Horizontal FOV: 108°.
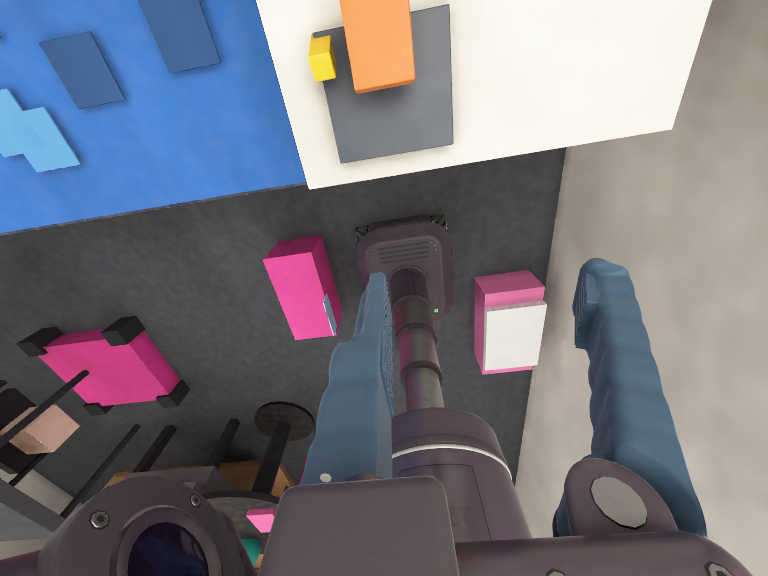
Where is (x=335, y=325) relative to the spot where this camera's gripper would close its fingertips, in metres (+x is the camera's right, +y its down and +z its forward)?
(-0.240, 0.179, 1.164)

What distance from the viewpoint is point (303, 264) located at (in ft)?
4.03

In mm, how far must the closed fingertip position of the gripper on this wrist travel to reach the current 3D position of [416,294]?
866

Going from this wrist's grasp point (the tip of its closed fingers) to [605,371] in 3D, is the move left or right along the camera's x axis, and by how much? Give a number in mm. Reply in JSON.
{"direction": "right", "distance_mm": 79}

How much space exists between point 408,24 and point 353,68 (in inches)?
3.13

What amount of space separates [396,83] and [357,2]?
0.293 ft

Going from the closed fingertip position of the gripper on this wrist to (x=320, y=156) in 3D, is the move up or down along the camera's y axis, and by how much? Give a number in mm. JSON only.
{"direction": "up", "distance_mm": 230}

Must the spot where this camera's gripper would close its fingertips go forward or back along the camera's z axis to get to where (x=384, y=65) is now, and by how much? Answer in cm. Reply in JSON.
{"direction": "forward", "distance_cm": 15.0}

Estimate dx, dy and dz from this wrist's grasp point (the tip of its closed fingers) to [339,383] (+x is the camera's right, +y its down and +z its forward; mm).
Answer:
(-21, 35, -92)

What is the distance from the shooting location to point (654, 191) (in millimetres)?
814

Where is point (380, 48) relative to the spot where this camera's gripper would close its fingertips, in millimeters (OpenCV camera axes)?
(-8, -299, 142)

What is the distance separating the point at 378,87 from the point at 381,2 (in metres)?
0.08

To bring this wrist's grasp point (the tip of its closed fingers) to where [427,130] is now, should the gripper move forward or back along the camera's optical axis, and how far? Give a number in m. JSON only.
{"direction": "forward", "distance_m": 0.244}

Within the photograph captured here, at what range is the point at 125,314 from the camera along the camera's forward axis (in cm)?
163.5

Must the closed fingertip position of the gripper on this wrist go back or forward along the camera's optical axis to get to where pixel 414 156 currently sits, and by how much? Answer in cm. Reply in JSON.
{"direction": "forward", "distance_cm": 27.9}

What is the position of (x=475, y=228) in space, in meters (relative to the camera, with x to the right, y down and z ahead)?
(0.447, -0.291, 1.369)

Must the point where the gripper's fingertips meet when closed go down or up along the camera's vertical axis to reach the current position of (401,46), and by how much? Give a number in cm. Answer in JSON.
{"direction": "up", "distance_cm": 30.0}

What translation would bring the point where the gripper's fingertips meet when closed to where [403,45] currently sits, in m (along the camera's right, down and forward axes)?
(0.021, -0.301, 0.140)

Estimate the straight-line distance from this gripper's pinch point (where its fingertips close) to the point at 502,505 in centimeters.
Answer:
44.5

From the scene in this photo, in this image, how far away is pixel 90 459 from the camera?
240.0cm
